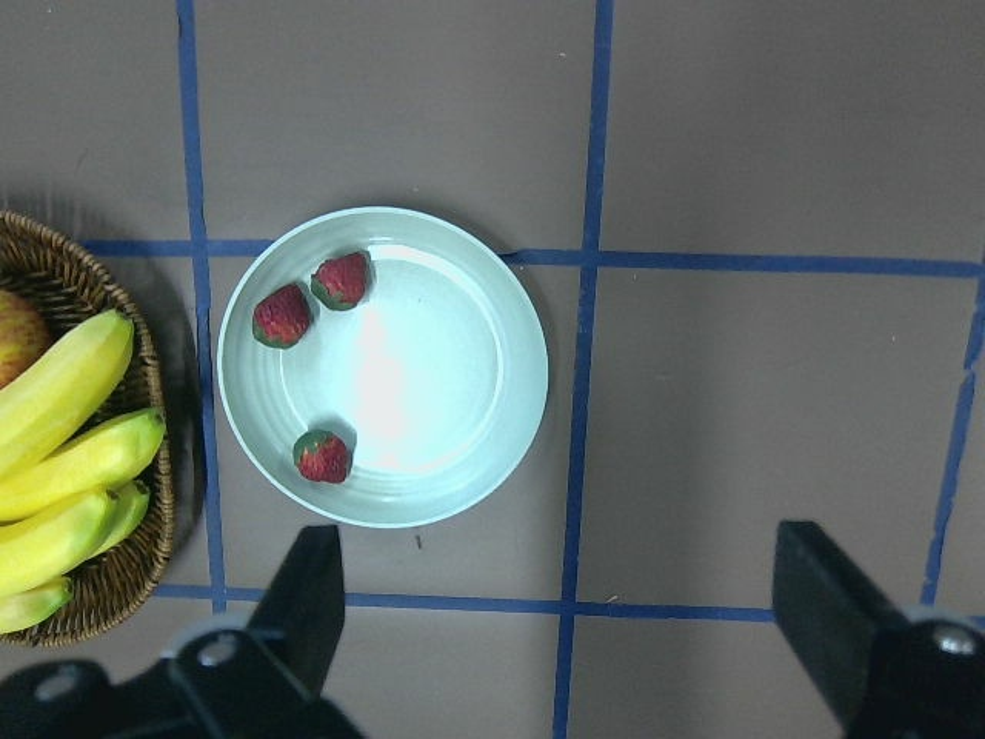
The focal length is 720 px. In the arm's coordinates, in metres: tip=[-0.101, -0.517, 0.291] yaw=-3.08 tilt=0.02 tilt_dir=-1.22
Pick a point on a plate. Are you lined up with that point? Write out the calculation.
Plate: pixel (428, 376)
Going straight down, the gripper lands at: (537, 347)
Gap right in the picture ≈ -0.067 m
Gap up in the picture ≈ -0.020 m
Picture right, in the arm's axes = (cos(yaw), sin(yaw)) = (cos(-3.08), sin(-3.08)) = (-0.998, -0.062)
Picture up, in the arm's axes = (-sin(yaw), cos(yaw)) = (0.062, -0.998)
Move = gap right × picture right + gap up × picture up = -0.067 × (-0.998, -0.062) + (-0.020) × (0.062, -0.998) = (0.066, 0.024) m
Target = tip + move = (-0.101, -0.517) + (0.066, 0.024) = (-0.035, -0.493) m
Length of the move = √(0.066² + 0.024²) = 0.070 m
Lined up (within 0.02 m)? 0.070 ≥ 0.02, so no
